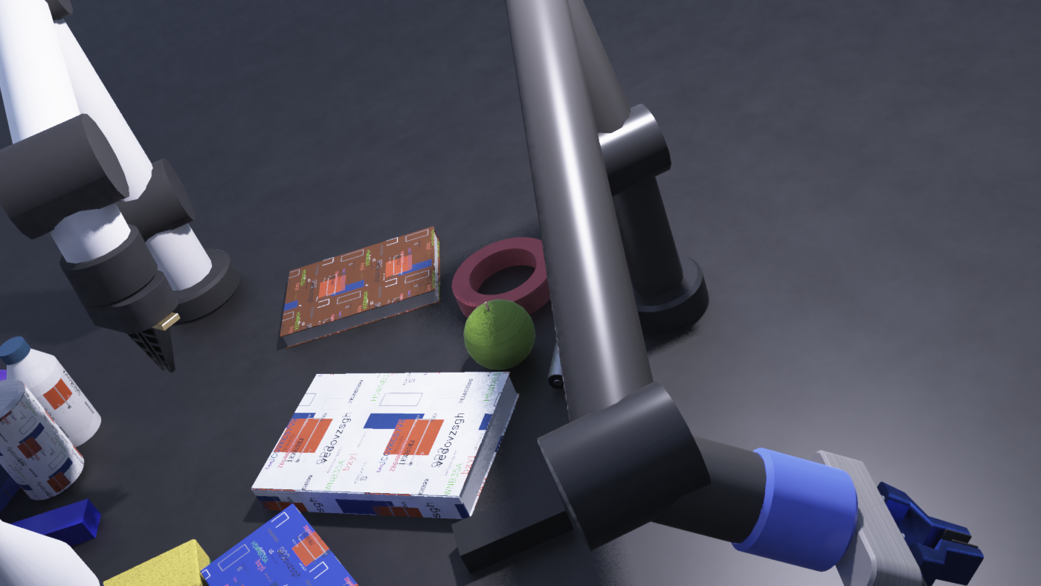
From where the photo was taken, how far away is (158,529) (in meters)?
1.114

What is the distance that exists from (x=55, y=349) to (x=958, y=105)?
1.105m

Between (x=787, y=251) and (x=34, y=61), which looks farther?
(x=787, y=251)

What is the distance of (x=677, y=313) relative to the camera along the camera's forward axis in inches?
42.67

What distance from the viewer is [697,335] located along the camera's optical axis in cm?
108.5

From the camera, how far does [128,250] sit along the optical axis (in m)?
1.010

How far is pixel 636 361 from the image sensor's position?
0.630 meters

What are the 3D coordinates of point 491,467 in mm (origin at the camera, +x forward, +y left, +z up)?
(1036, 26, -158)

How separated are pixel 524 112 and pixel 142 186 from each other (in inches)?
25.63

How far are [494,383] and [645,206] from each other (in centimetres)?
21.7

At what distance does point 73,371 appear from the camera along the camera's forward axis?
4.527ft

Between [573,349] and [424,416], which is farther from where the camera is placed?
[424,416]

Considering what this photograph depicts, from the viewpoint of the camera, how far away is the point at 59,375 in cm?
122.8

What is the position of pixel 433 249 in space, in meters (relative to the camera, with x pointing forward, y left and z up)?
(1.304, 0.099, 0.049)

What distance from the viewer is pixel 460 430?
1.040m

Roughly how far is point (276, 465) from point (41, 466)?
277 mm

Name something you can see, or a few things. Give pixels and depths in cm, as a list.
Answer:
- book (390,445): 105.5 cm
- can (35,445): 116.4 cm

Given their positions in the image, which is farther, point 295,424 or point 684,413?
point 295,424
